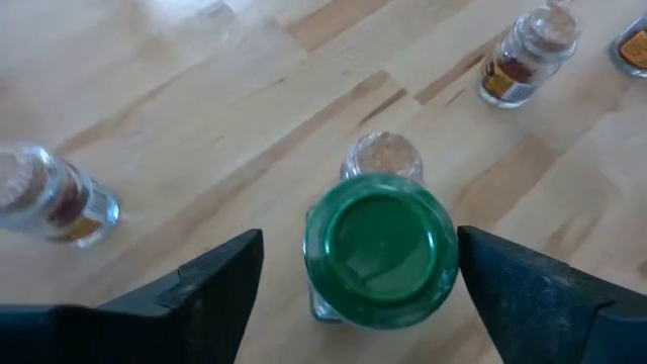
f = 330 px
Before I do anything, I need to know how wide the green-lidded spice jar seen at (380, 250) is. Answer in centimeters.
4 cm
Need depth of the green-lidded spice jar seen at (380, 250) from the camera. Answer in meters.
0.09 m
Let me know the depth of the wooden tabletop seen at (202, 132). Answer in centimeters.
22 cm
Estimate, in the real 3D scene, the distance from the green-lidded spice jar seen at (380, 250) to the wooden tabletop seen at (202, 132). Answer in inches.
7 in
